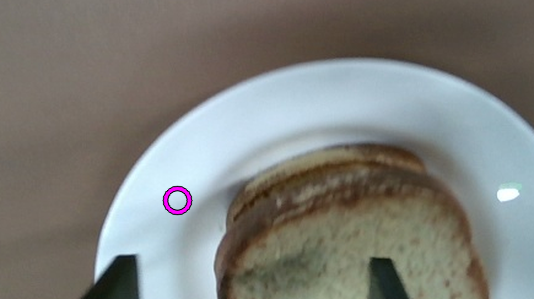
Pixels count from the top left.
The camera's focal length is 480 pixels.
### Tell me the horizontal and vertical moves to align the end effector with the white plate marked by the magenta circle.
The horizontal and vertical correction to target the white plate marked by the magenta circle is 1.5 in to the left and 0.5 in up.

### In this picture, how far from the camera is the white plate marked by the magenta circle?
In this image, the depth of the white plate marked by the magenta circle is roughly 8.2 in.

